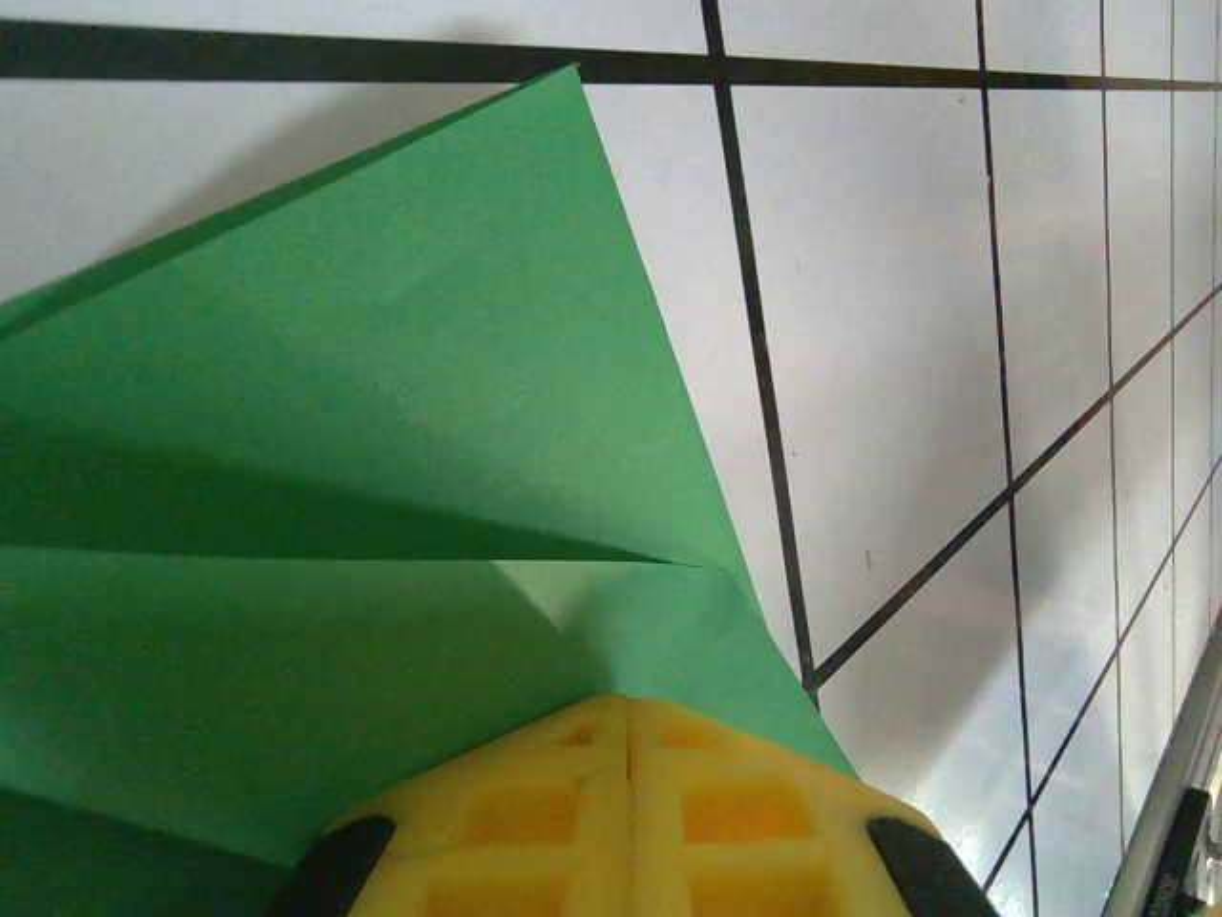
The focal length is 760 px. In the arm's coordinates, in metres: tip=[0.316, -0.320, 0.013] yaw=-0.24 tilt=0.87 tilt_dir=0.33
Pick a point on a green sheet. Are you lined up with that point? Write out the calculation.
Green sheet: at (363, 495)
Spot straight below the gripper: (601, 731)
Offset right in the image ~ -0.033 m
Offset up in the image ~ 0.032 m
Image right, in the arm's axes = (cos(yaw), sin(yaw)) = (cos(-0.24), sin(-0.24)) = (0.971, -0.238)
Image up, in the arm's axes = (-sin(yaw), cos(yaw)) = (0.238, 0.971)
Move = offset right * image right + offset up * image up = -0.033 * (0.971, -0.238) + 0.032 * (0.238, 0.971) = (-0.024, 0.039) m
Goal = tip + move = (0.316, -0.320) + (-0.024, 0.039) = (0.292, -0.281) m
Length of the move = sqrt((-0.024)**2 + 0.039**2) = 0.046 m
Lined up (within 0.02 m)? 0.046 >= 0.02, so no
